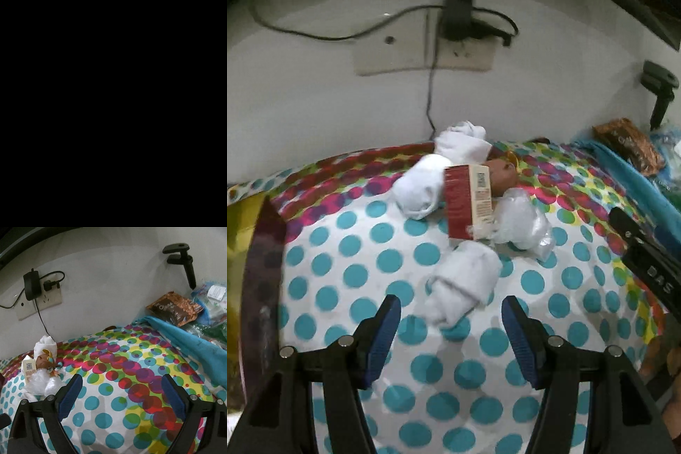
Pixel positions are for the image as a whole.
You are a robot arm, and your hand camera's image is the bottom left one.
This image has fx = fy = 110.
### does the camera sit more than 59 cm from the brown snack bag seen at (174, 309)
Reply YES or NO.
NO

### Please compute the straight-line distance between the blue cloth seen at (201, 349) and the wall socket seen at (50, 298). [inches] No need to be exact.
14 in

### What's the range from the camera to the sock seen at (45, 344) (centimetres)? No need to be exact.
21 cm

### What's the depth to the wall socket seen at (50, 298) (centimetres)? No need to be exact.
24 cm

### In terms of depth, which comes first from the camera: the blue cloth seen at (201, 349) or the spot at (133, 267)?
the blue cloth seen at (201, 349)

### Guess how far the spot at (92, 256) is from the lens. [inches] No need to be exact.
8 in

